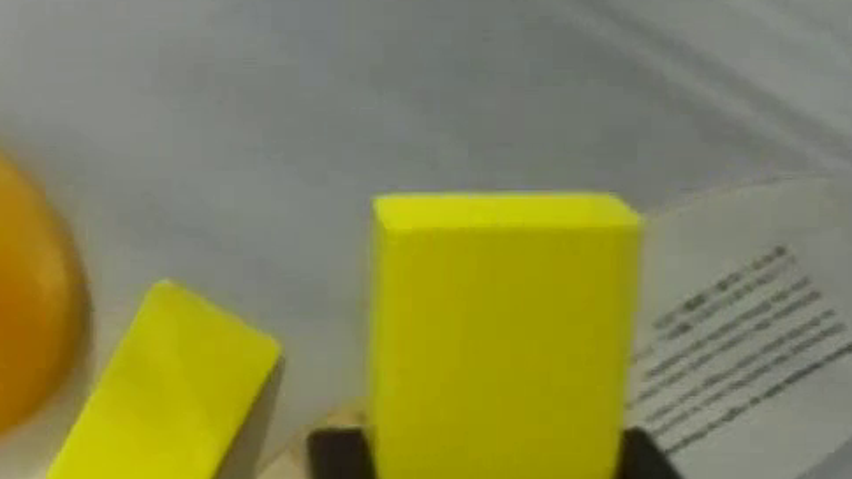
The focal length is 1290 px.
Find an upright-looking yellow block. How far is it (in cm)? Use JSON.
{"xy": [504, 268], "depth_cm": 15.0}
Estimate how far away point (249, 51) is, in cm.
24.6
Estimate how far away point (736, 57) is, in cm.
22.6
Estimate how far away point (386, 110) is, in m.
0.244
